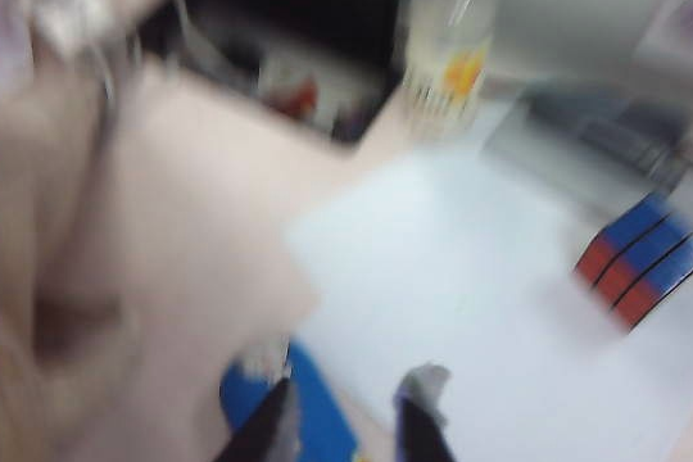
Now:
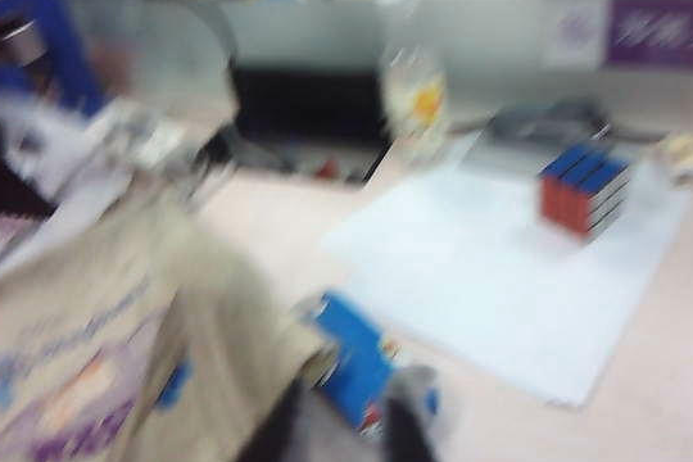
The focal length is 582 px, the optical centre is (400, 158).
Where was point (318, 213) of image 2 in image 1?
[286, 181]
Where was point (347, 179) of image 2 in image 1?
[330, 132]
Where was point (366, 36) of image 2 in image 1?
out of view
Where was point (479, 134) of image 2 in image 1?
[516, 104]
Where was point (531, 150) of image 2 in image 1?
[580, 156]
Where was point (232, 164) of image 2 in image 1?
[176, 62]
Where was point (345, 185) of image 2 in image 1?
[328, 142]
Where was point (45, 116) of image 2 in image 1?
out of view
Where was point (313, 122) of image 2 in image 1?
[298, 20]
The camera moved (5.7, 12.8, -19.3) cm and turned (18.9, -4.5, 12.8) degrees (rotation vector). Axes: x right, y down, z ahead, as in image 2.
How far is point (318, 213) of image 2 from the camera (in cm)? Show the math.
In image 1: (286, 181)
Lens distortion: small
Corrected for the turn = (286, 181) rotated by (-18.9, 4.5, -12.8) degrees = (357, 402)
Shift in y = 402 − 213 = 189 px
Pixels from centre = 402 − 158 = 244 px
Depth = (focal length × move down − pixels from centre × move ahead) ÷ shift = (582 × 12.8 − 244 × (-19.3)) ÷ 189 = (7449.6 − (-4709.2)) ÷ 189 = 12158.8 ÷ 189 = 64.3 cm
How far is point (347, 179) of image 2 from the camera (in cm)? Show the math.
In image 1: (330, 132)
Lens distortion: small
Corrected for the turn = (330, 132) rotated by (-18.9, 4.5, -12.8) degrees = (392, 339)
Shift in y = 339 − 179 = 160 px
Pixels from centre = 339 − 158 = 181 px
Depth = (focal length × move down − pixels from centre × move ahead) ÷ shift = (582 × 12.8 − 181 × (-19.3)) ÷ 160 = (7449.6 − (-3493.3)) ÷ 160 = 10942.9 ÷ 160 = 68.4 cm
